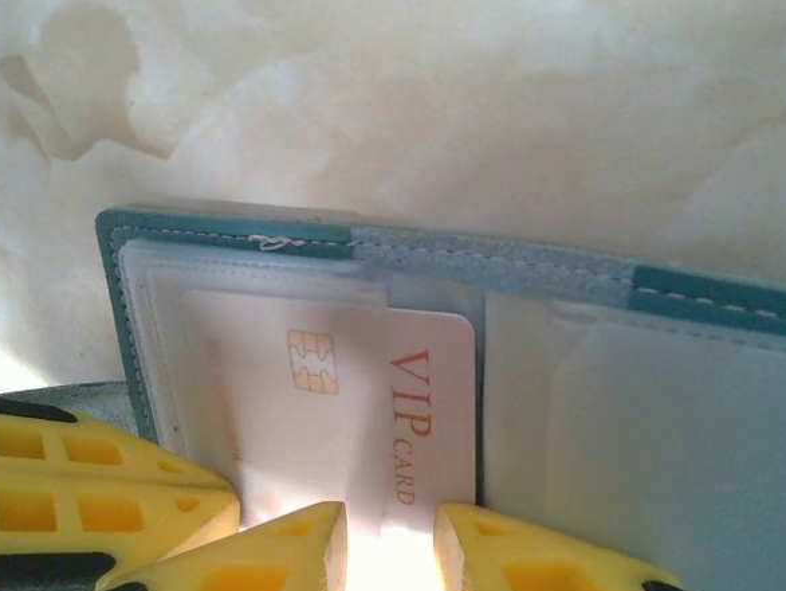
- the flat teal bifold card holder at (232, 230) ahead of fingertips along the gripper's axis: 2.3 cm
- range to the pale VIP credit card at (366, 388) from gripper tips: 2.6 cm
- left-right and up-down from the tool axis to the flat teal bifold card holder at (232, 230): Left by 2.9 cm; up by 4.7 cm
